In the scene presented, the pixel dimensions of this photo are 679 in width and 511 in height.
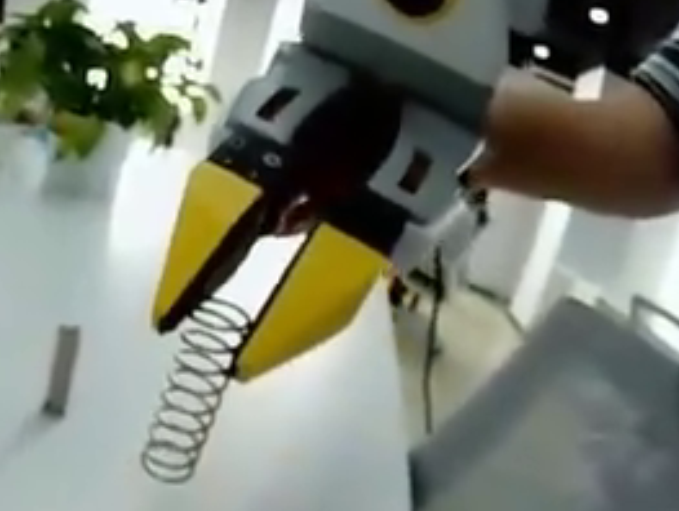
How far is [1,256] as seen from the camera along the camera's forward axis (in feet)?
1.50

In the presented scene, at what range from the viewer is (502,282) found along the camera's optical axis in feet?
16.58

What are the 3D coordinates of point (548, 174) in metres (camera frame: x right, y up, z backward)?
(0.132, 0.050, -0.319)

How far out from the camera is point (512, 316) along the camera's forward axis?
15.671ft

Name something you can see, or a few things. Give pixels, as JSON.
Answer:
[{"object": "dangling spring", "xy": [194, 390]}]

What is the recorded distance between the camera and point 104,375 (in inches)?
13.04

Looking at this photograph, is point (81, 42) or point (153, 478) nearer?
point (153, 478)

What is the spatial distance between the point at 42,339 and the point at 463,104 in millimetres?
315

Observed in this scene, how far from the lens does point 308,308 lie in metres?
0.13

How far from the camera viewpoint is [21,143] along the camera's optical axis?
2.694 ft

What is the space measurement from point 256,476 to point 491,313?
4738 mm

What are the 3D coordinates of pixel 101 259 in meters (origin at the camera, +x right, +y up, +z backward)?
(-0.254, -0.002, -0.549)

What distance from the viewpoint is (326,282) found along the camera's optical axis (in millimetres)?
137

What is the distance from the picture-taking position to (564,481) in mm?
292

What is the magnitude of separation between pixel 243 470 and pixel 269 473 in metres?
0.02

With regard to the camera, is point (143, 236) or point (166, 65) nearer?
point (143, 236)

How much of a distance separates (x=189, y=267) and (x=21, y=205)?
2.177ft

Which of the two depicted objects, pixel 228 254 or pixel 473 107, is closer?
pixel 228 254
